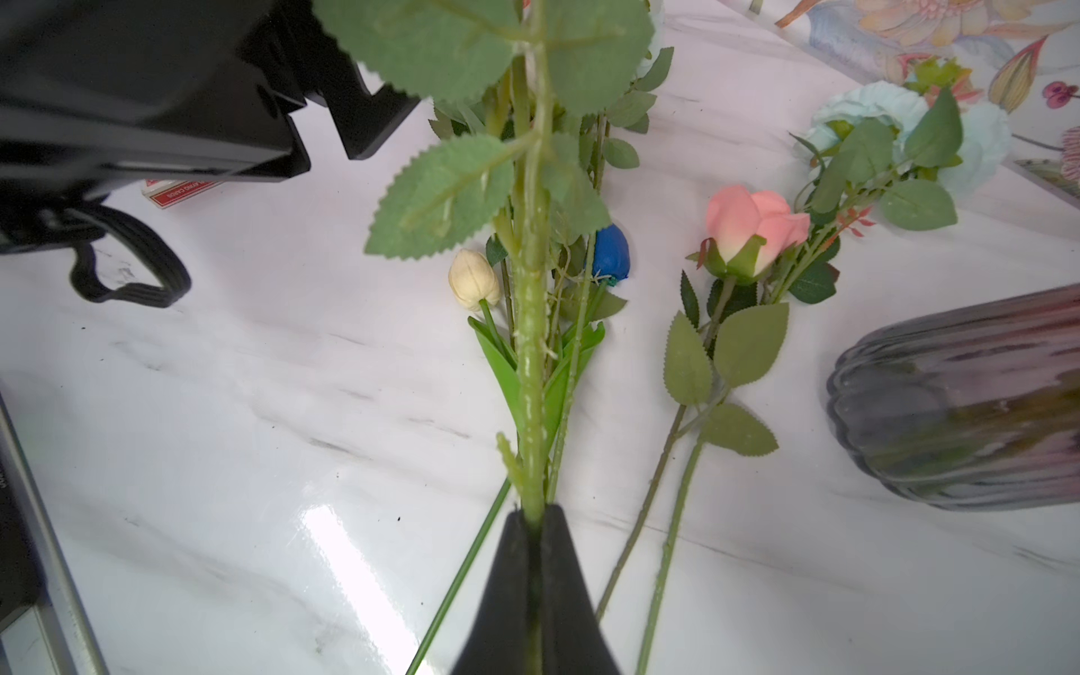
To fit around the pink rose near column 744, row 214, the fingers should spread 5.3 centimeters.
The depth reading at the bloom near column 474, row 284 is 26.3 centimeters.
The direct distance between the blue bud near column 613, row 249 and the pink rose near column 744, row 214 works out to 8.5 centimeters.
